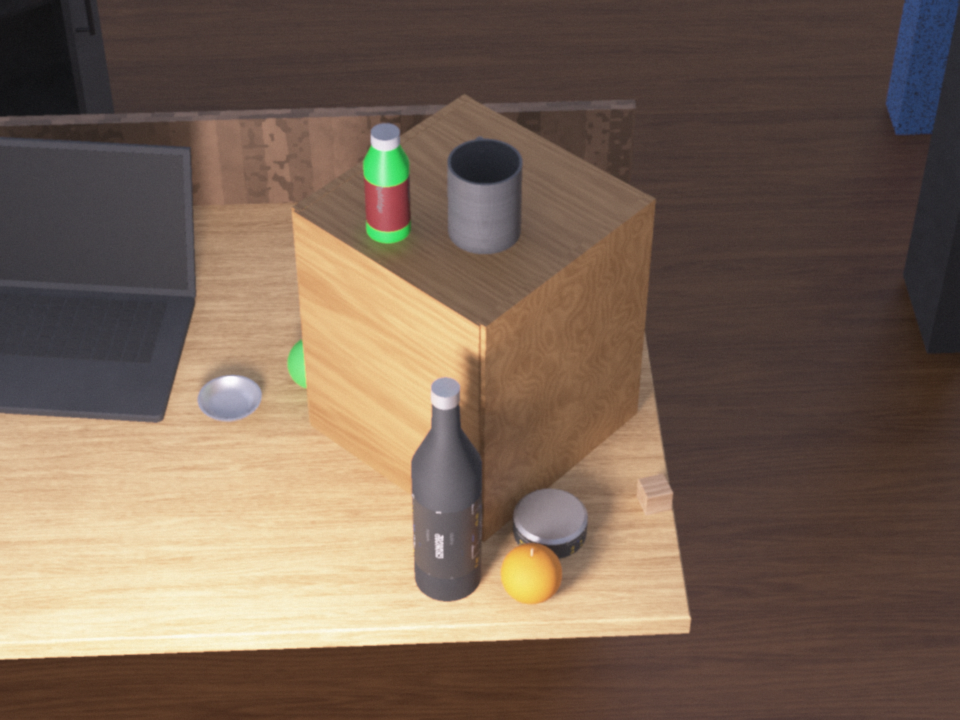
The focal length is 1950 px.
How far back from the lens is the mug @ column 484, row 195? Depth: 2.0 m.
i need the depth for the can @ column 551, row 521 That's 2.2 m.
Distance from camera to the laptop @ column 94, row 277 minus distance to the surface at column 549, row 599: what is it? Just about 0.3 m.
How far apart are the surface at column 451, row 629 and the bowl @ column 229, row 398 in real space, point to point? My estimate is 0.4 m.
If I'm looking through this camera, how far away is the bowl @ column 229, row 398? Its depth is about 2.4 m.
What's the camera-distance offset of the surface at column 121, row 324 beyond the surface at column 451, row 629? The gap is 0.3 m.
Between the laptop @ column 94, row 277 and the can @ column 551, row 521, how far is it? Close to 0.7 m.
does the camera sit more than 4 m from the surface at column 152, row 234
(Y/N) N
